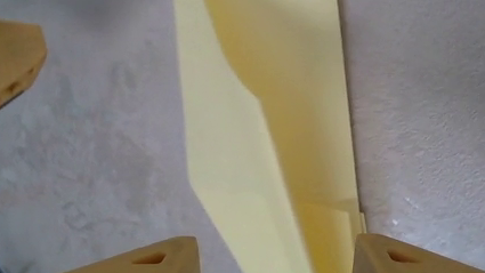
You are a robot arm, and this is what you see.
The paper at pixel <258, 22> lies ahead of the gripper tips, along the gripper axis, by 10.4 centimetres.
